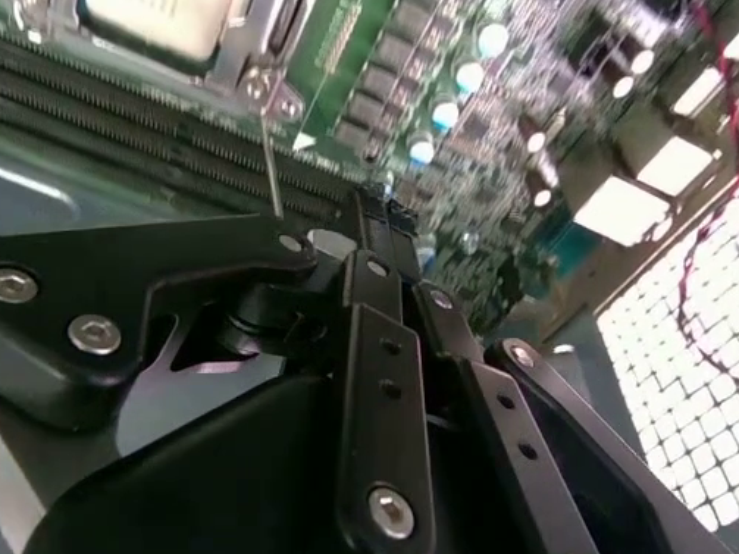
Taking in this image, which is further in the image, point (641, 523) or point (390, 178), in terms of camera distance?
point (390, 178)

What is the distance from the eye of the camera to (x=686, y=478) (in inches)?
5.81

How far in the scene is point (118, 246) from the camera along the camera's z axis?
0.278 ft

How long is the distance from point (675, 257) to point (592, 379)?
4.4cm

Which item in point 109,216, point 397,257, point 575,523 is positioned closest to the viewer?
point 575,523

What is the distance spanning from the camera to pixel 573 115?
189 mm

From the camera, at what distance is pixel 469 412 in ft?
0.298

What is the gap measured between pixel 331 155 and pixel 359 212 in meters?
0.063

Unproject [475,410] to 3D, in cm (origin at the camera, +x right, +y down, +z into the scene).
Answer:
(1.6, 2.0, 9.0)

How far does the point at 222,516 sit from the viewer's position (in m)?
0.061

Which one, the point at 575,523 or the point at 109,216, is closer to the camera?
the point at 575,523

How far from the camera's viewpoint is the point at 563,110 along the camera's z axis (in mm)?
188

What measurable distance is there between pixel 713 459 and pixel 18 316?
0.149 m

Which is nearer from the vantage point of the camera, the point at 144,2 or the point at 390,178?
the point at 144,2

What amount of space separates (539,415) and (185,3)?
141mm

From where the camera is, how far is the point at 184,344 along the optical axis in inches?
3.97

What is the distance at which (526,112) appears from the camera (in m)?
0.188

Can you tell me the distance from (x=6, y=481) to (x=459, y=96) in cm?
16.0

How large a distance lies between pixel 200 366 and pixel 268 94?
107 millimetres

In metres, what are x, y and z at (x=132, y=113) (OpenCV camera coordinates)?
(-0.079, -0.055, 0.189)

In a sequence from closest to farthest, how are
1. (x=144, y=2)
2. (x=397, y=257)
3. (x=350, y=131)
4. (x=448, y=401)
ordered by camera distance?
(x=448, y=401)
(x=397, y=257)
(x=144, y=2)
(x=350, y=131)

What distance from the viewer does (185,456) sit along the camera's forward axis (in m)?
0.065

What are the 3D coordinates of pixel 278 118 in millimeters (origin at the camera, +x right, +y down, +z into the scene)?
(-30, -52, 190)
